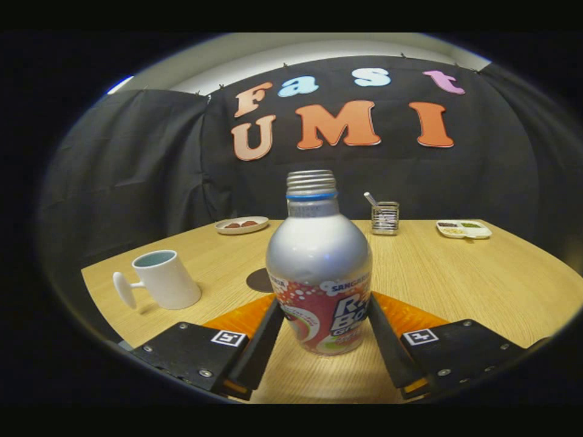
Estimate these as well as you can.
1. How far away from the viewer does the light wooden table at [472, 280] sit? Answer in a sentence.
The light wooden table is at a depth of 0.259 m.
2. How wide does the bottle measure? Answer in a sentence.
The width of the bottle is 0.060 m.
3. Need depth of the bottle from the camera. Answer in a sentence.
The bottle appears at a camera distance of 0.098 m.
